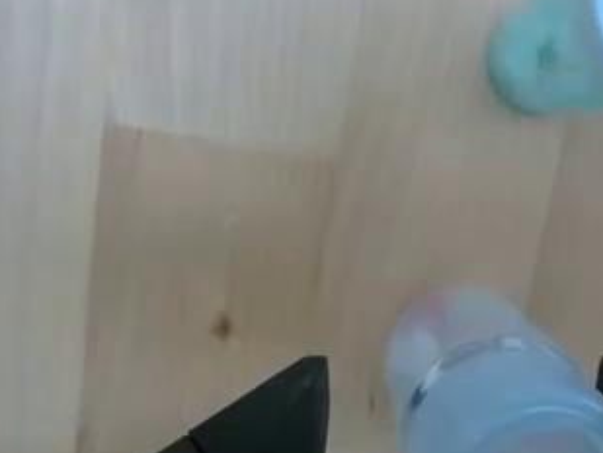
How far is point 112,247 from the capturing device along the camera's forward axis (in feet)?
0.455

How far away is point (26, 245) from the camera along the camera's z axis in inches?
5.49

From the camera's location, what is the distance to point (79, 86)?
0.135 m

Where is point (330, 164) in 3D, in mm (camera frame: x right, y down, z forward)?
(7, -13, 134)

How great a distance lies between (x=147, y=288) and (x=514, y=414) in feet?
0.290

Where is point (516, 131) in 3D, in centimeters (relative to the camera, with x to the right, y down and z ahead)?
(4.6, -2.0, 13.1)

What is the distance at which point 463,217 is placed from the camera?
13.4 centimetres

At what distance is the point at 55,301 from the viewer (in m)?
0.140

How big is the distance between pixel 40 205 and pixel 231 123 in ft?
0.139

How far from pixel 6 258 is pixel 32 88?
0.035m

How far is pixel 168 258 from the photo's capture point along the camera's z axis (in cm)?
13.8

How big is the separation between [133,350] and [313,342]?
1.51 inches

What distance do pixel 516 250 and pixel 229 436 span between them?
0.276 ft

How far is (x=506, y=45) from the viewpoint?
0.395ft

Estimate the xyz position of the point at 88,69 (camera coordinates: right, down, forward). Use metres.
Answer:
(-0.041, -0.030, 0.135)

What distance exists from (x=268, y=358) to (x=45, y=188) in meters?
0.057

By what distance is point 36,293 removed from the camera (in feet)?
0.461

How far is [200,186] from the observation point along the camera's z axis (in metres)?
0.136

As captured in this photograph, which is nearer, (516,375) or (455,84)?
(516,375)

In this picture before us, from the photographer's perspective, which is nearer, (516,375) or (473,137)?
(516,375)
